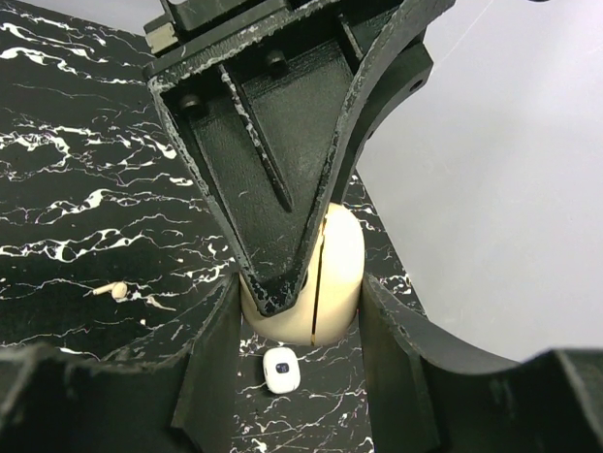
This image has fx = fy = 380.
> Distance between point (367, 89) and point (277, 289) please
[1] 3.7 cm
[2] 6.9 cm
2
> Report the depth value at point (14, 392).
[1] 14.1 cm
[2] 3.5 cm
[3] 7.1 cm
2
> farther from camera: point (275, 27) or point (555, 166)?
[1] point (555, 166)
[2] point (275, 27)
1
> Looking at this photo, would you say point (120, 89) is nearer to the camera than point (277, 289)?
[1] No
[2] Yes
1
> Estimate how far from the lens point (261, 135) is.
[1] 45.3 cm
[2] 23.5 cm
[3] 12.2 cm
3
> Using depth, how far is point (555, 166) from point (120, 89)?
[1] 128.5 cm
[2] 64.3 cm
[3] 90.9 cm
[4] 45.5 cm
2
